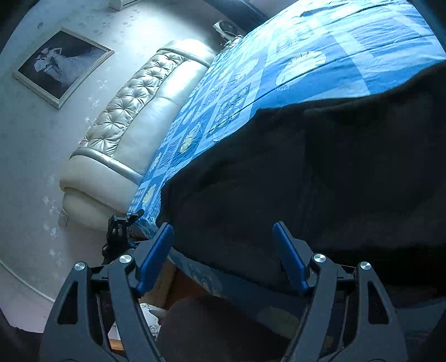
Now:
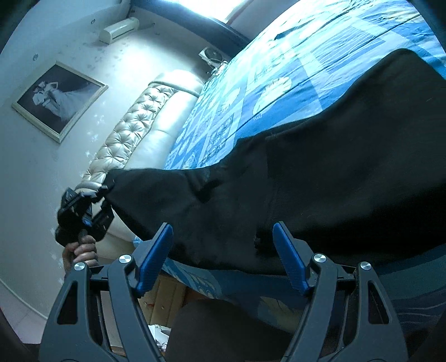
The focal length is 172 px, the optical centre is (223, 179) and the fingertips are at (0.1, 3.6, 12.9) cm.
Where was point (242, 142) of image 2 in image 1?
[264, 113]
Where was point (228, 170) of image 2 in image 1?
[243, 148]
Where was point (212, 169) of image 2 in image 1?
[223, 145]
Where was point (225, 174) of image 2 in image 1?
[238, 152]
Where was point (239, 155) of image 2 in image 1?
[258, 129]
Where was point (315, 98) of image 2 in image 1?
[359, 78]
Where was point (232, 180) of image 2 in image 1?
[247, 161]
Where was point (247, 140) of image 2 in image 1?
[270, 112]
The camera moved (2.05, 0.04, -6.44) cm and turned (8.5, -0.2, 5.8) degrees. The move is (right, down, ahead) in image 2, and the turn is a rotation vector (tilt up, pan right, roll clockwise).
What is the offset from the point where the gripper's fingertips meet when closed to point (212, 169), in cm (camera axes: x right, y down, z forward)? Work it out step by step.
Match in image 1: (223, 145)
Lens distortion: small
Corrected for the turn = (223, 145) rotated by (-8.5, 0.2, -5.8) degrees = (221, 171)
Parallax in x = 221 - 212 = 9 px, too small to triangulate
Depth ~ 37.2 cm
Right of the camera ~ -2.2 cm
Down from the camera ~ -2.3 cm
From the fingertips = (right, down, depth) - fingertips = (-2.2, -2.3, 37.2) - (0.1, 3.6, 12.9) = (-2.3, -5.9, 24.3) cm
Would closing now pinch that exact spot? no
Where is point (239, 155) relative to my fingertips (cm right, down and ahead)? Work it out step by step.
Match in image 1: (258, 129)
Lens distortion: too large to triangulate
Depth ~ 31.6 cm
Right of the camera ~ 3.0 cm
Down from the camera ~ -4.6 cm
From the fingertips = (right, down, depth) - fingertips = (3.0, -4.6, 31.6) - (0.1, 3.6, 12.9) = (2.9, -8.2, 18.7) cm
Would closing now pinch that exact spot? no
